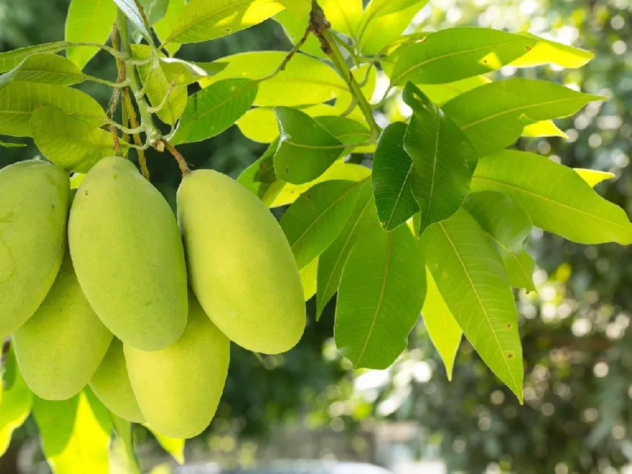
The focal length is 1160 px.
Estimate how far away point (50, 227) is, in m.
0.74
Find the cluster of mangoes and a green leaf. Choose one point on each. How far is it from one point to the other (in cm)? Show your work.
Cluster of mangoes: at (122, 285), depth ≈ 71.0 cm
Green leaf: at (476, 293), depth ≈ 89.8 cm
Gap across the image ≈ 25.0 cm
Depth gap = 89.8 - 71.0 = 18.8 cm
Straight-line distance = √(gap across the image² + depth gap²) = √(25.0² + 18.8²) = 31.3 cm
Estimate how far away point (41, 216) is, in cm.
73.9
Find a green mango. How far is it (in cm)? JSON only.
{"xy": [129, 255], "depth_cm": 71.3}
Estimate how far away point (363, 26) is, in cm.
98.5
